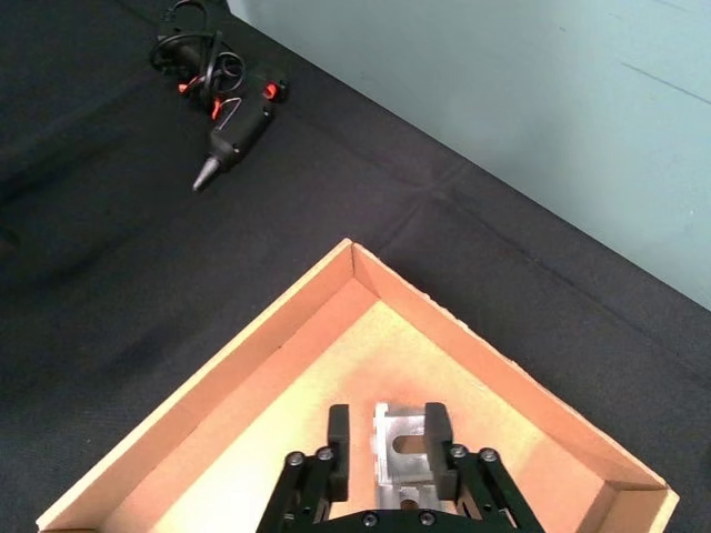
<question>What depth does the camera see the point at (578, 245) at in centimetres? Leave out the unit.</question>
<answer>31</answer>
<question>Distance of the point at (348, 511) from the lens in centimetres? Leave out the unit.</question>
<answer>24</answer>
<question>does the point at (96, 278) sit further than 14 centimeters away from the lens
True or false?</question>
<answer>true</answer>
<question>If I'm looking through this camera, how far away is the point at (67, 152) in centimetres? Leave out the unit.</question>
<answer>35</answer>
<question>Let me know whether the point at (333, 227) is farther from the camera than 10 centimeters. True or false?</question>
<answer>true</answer>
